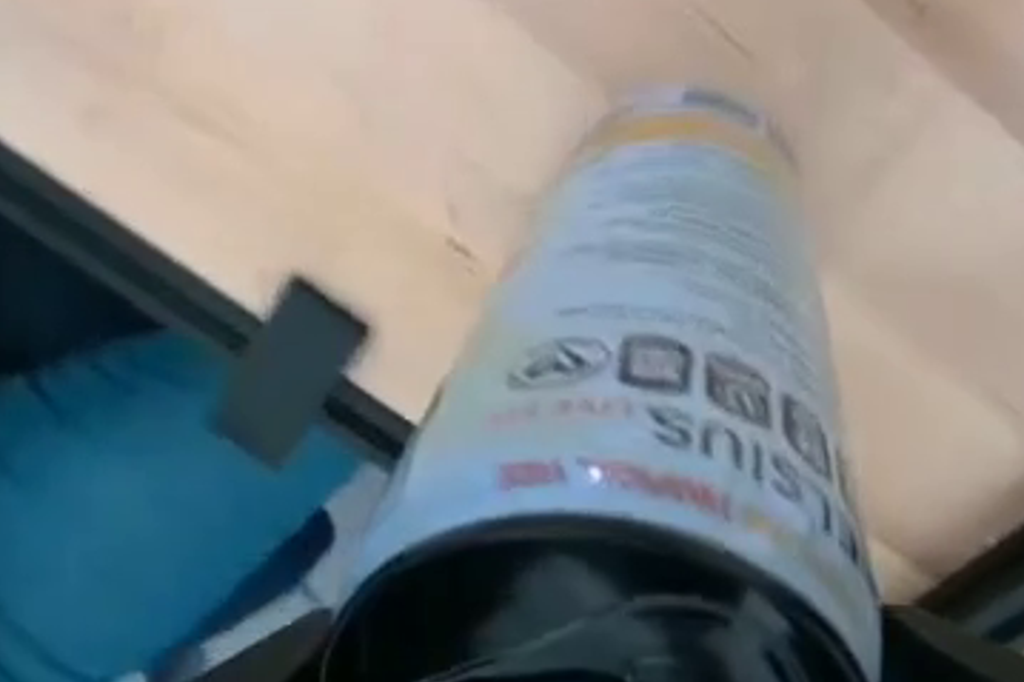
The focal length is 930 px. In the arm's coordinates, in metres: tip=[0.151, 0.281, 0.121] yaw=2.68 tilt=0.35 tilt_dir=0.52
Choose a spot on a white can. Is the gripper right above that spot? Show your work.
White can: at (626, 506)
Where the gripper would land: (621, 639)
Offset right in the picture: about 0.001 m
Offset up in the picture: about 0.030 m
Picture right, in the arm's axes = (cos(yaw), sin(yaw)) = (cos(2.68), sin(2.68)) = (-0.895, 0.445)
Picture up, in the arm's axes = (-sin(yaw), cos(yaw)) = (-0.445, -0.895)
Move = offset right * picture right + offset up * picture up = 0.001 * (-0.895, 0.445) + 0.030 * (-0.445, -0.895) = (-0.014, -0.026) m
New position = tip + move = (0.151, 0.281) + (-0.014, -0.026) = (0.137, 0.255) m
Distance to move = sqrt((-0.014)^2 + (-0.026)^2) = 0.030 m
Lined up (within 0.02 m)? 0.030 >= 0.02, so no
